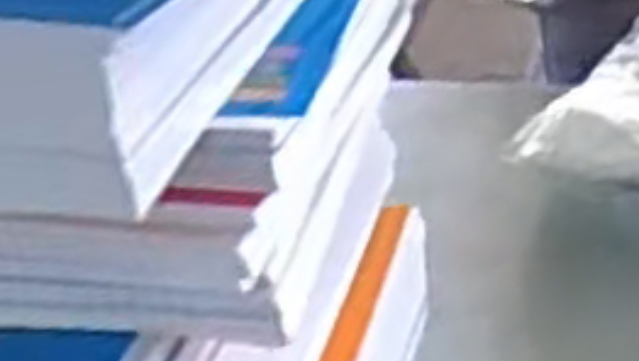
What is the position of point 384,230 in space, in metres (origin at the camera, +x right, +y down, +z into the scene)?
(0.026, 0.020, 0.686)

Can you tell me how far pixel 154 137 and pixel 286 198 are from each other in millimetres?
60

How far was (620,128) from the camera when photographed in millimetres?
1155

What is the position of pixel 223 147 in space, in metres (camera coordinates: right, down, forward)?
(-0.029, -0.010, 0.503)

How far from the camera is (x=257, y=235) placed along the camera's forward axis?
1.623 ft

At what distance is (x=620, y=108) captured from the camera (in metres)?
1.194

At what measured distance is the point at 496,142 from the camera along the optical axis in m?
1.198

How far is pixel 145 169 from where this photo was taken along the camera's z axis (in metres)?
0.464

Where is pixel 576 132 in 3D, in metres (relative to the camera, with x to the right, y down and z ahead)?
(0.181, -0.033, 1.169)

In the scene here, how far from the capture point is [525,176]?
1.187m

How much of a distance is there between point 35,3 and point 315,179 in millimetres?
113

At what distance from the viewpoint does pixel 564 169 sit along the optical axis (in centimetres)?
117.7

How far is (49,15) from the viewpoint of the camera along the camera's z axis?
1.607ft

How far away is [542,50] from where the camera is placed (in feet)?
8.370
